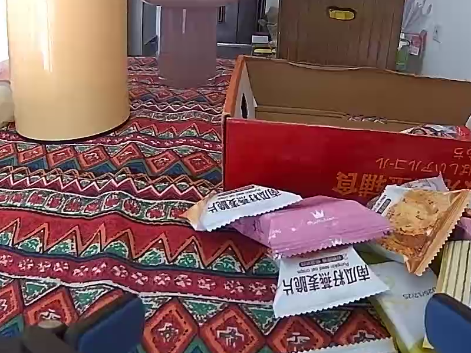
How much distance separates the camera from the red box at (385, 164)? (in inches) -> I'd estimate 13.1 in.
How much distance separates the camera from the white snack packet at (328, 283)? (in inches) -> I'd estimate 9.3 in.
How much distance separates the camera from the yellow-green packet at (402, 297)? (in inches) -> I'd estimate 9.2 in.
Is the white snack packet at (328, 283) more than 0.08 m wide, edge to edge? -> no
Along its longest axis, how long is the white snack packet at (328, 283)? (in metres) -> It comes to about 0.054 m.
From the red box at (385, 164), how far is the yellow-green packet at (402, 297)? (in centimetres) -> The distance is about 12.7 cm.
